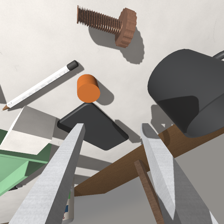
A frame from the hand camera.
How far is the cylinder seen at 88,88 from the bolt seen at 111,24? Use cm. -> Just about 6.4cm.
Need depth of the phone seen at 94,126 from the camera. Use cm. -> The camera is 19.6cm from the phone seen at 94,126.
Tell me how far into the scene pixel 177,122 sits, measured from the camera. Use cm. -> The depth is 12.5cm.
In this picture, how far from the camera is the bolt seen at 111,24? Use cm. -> Depth: 9.2cm.
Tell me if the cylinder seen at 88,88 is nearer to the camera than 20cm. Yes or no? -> yes
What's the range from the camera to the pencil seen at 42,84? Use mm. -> 124mm, roughly.
